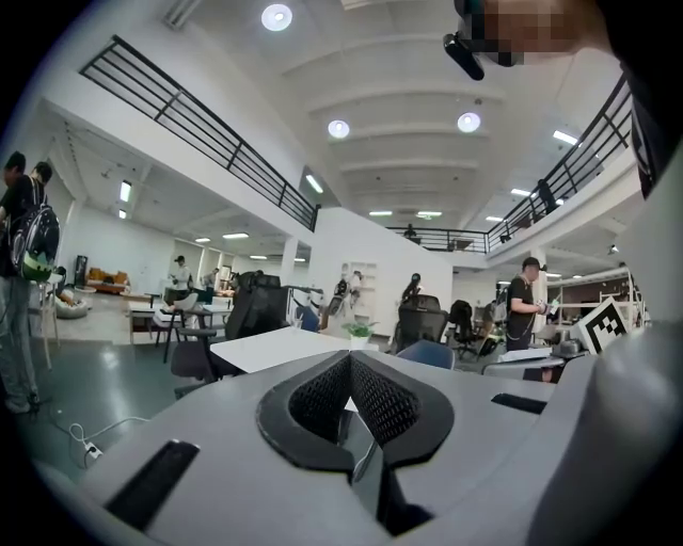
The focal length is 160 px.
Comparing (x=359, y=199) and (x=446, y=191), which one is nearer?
(x=446, y=191)

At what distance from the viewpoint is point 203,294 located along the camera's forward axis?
4709mm

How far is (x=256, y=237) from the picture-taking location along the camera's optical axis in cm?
490.7

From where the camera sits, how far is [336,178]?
19.383 ft

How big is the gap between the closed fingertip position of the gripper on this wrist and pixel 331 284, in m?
4.166

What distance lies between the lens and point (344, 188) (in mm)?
6657

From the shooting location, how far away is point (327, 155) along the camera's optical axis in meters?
4.975

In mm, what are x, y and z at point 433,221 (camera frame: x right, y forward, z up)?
(4807, 7923, 2781)

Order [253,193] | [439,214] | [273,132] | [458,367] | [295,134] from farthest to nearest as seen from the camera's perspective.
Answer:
[439,214], [295,134], [273,132], [253,193], [458,367]

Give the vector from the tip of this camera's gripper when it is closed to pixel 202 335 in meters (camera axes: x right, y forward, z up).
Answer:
(-0.854, 0.628, -0.321)

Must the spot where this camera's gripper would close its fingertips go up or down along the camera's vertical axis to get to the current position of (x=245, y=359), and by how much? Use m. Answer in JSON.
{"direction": "down", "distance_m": 0.307}

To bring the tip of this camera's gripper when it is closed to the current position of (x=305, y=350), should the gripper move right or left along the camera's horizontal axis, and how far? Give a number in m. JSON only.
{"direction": "left", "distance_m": 0.219}

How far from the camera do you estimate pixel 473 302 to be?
5.251 m

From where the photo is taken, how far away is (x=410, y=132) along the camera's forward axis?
390.9 cm

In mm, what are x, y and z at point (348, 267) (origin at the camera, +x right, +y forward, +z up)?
(87, 4187, 137)

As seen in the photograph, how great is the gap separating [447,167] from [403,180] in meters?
1.799

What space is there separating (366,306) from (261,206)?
3241mm

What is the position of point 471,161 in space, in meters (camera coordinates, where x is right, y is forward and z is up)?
(4.463, 4.181, 3.940)

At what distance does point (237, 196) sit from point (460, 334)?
4.852 meters

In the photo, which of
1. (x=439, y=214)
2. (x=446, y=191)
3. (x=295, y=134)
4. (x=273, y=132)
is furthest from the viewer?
(x=439, y=214)

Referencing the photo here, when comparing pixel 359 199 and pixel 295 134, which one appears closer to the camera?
pixel 295 134

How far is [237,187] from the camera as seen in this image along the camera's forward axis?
2.319m

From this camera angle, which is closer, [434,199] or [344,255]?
[344,255]

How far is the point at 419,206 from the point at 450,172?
2.406 metres

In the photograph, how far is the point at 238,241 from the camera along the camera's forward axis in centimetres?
536.3

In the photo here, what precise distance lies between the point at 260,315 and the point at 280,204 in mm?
2899

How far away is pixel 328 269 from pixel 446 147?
5.594 m
